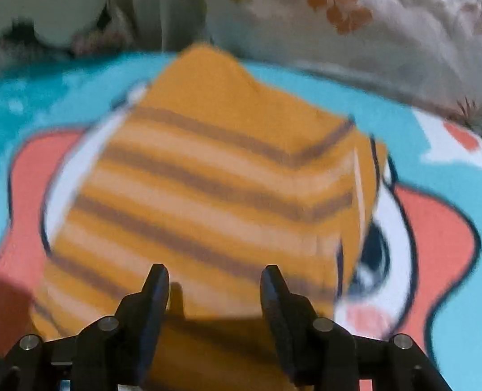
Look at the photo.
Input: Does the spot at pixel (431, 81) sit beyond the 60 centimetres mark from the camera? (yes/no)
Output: No
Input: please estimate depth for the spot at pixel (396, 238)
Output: Around 18.8 centimetres
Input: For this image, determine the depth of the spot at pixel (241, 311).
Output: Around 14.0 centimetres
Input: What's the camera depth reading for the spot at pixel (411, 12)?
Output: Around 18.7 centimetres
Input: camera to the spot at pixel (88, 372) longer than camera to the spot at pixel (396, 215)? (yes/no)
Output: No
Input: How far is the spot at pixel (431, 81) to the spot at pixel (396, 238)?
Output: Around 20.1 centimetres
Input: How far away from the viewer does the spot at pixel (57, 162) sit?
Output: Around 21.5 centimetres
